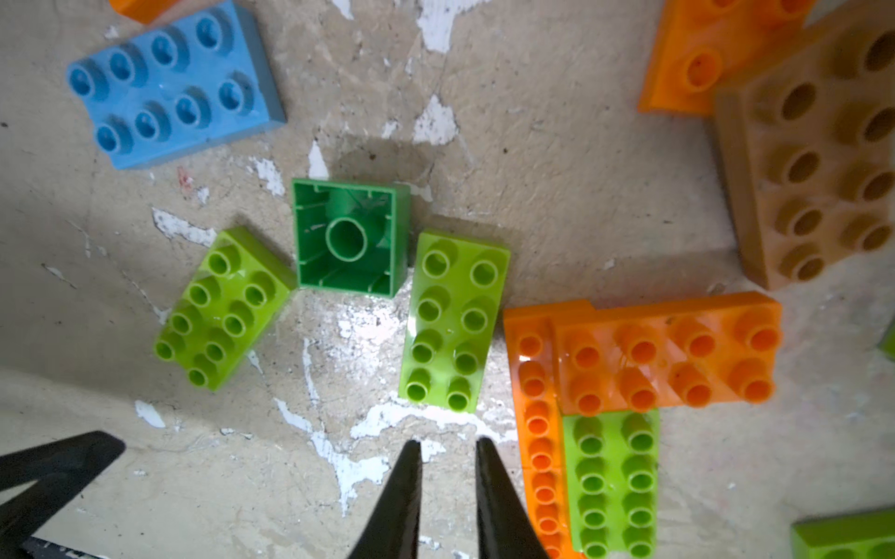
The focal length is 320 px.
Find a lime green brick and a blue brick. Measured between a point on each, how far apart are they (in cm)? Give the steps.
Lime green brick: at (240, 286), depth ≈ 12.0 cm
Blue brick: at (178, 90), depth ≈ 10.0 cm
Difference in the image plane ≈ 5.9 cm
Depth difference = 12.0 − 10.0 = 2.0 cm
Total distance = √(difference in the image plane² + depth difference²) = √(5.9² + 2.0²) = 6.2 cm
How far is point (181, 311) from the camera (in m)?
0.120
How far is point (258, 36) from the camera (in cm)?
10.0
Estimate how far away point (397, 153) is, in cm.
10.8
